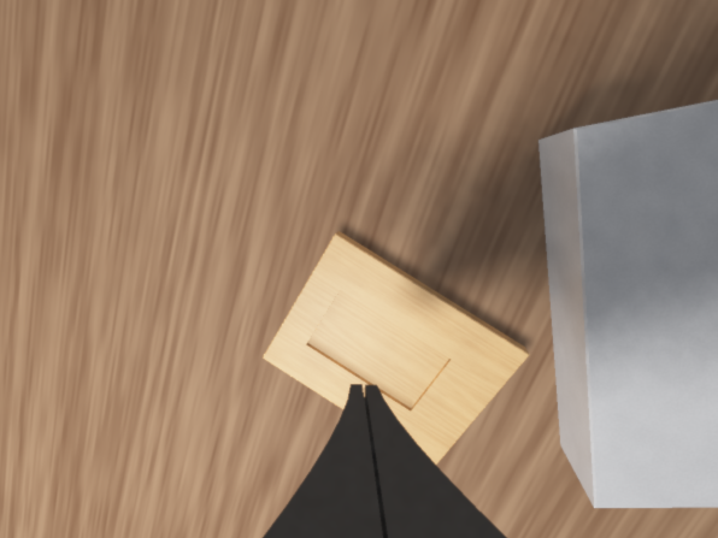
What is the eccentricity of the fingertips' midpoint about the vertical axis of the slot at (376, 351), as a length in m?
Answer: 0.01m
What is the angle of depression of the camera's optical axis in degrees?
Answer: 76°
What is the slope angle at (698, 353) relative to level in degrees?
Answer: 0°
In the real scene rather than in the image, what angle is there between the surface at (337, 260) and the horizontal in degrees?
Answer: 0°
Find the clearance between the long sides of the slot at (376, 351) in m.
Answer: 0.04m
